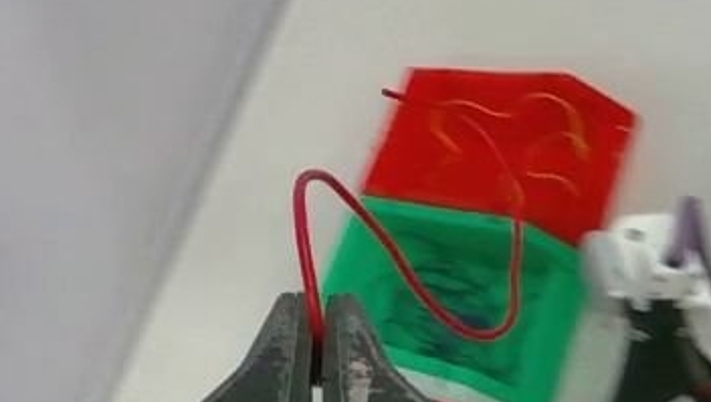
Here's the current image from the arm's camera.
- distance camera to the spot at pixel (360, 140): 0.82 metres.
- sensor-to-spot at pixel (303, 112) distance: 0.87 metres.
- Distance (the spot at pixel (621, 380), the spot at pixel (289, 392)): 0.44 metres.
- the spot at pixel (617, 209) depth value: 0.66 metres.
- extra depth of the spot at pixel (621, 380) over the spot at pixel (289, 392): 0.40 metres.
